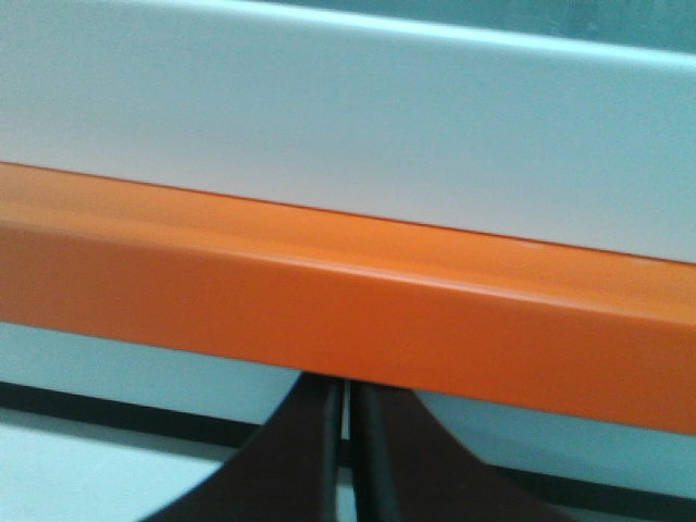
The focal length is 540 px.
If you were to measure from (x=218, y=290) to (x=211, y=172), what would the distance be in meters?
0.027

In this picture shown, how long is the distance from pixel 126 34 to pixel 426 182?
0.191 ft

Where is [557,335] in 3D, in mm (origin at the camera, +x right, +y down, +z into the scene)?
(32, 14, 82)

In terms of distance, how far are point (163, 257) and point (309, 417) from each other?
35 mm

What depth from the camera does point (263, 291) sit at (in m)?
0.088

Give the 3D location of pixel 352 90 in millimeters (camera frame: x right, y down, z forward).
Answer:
(1, -26, 91)

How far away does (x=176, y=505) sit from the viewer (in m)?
0.061

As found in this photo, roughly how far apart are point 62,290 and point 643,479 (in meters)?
0.136

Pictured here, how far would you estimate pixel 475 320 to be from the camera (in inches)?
3.29

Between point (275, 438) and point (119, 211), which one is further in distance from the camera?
point (119, 211)

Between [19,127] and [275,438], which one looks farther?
[19,127]

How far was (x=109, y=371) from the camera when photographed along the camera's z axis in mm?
141

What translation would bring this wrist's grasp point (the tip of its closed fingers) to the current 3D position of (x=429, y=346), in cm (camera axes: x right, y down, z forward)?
(1.3, -1.4, -3.4)

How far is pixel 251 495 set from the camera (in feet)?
0.205

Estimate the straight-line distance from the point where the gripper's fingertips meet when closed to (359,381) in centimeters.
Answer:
2.5

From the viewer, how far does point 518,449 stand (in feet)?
0.433

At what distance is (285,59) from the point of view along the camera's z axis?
3.58 inches

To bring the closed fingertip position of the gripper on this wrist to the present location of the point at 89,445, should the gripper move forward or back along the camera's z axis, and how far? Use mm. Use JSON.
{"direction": "forward", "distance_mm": 26}

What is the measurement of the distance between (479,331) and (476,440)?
0.195 feet

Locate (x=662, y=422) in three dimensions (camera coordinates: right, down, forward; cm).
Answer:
(4.9, 2.8, 8.6)

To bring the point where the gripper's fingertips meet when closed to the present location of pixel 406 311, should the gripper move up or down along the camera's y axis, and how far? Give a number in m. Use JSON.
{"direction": "up", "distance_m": 0.019}

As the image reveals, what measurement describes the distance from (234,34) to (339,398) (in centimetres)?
6.5

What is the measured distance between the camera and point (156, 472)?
0.143 metres

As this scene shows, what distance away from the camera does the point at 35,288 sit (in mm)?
95

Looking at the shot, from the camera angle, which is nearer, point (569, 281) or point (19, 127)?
point (569, 281)
